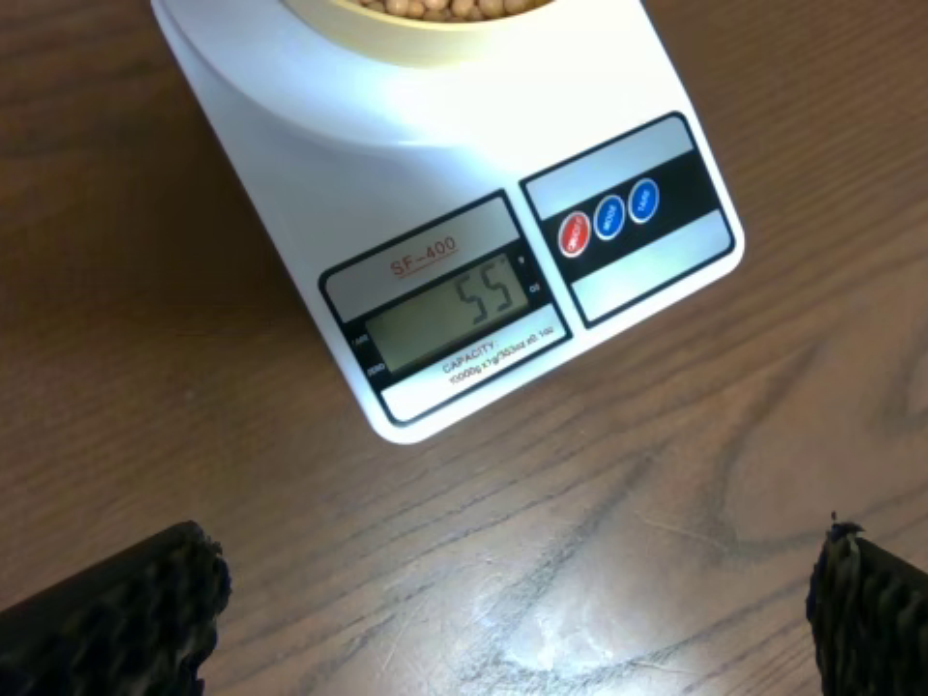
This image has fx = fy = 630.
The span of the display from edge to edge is 18 mm.
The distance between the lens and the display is 206 mm.
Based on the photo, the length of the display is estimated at 51 mm.
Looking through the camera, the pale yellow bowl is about 154 mm away.
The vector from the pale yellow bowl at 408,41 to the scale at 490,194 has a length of 62 mm.
